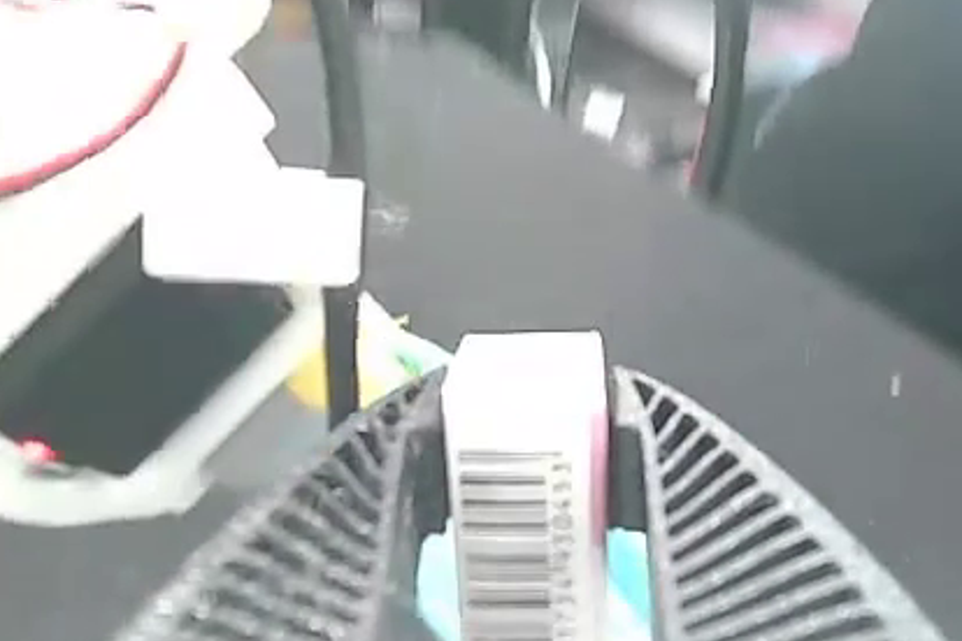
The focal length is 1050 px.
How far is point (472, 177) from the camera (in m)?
0.600
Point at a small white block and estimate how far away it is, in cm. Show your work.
Position in the image: (528, 533)
Endpoints: (456, 557), (605, 557)
Span in the image = 605 - 456 = 149 px
Actual span ~ 1.7 cm
Depth = focal length * actual span / span in the image = 1050 * 1.7 / 149 = 12.0 cm
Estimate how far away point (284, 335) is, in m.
0.134
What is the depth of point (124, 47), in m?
0.111
